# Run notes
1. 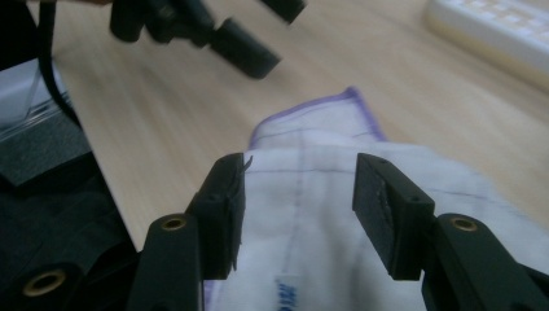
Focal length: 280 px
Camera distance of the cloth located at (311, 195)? Close to 155 millimetres.
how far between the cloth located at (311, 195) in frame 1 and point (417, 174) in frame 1 That's roughly 71 millimetres.
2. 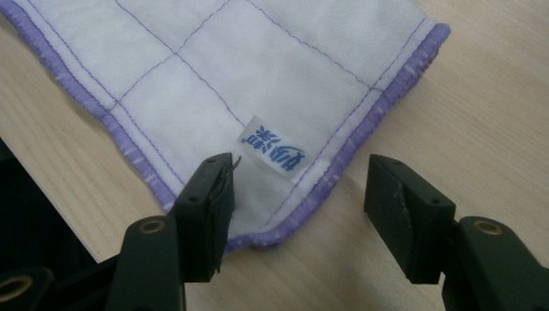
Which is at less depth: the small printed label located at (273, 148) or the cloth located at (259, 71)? Should be the small printed label.
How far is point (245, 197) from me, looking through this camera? About 95 millimetres.
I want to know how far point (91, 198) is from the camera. It's about 112 millimetres away.
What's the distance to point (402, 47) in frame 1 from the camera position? 250 millimetres, roughly.
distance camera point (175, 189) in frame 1 Point (175, 189) in frame 1 sits about 187 millimetres away.
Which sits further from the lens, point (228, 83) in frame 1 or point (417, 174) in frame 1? point (228, 83) in frame 1
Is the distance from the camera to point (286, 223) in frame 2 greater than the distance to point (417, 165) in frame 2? No
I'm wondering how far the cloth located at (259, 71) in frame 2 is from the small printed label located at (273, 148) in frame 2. Best guess: 41 millimetres.
